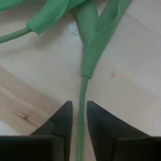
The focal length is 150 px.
The green stem at (82, 100) is located 11 millimeters from the end effector's fingertips.
